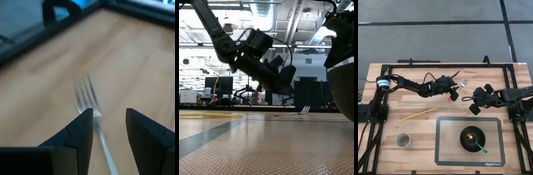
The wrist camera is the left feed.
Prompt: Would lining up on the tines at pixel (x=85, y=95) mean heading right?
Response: No

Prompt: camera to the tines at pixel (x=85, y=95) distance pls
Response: 218 mm

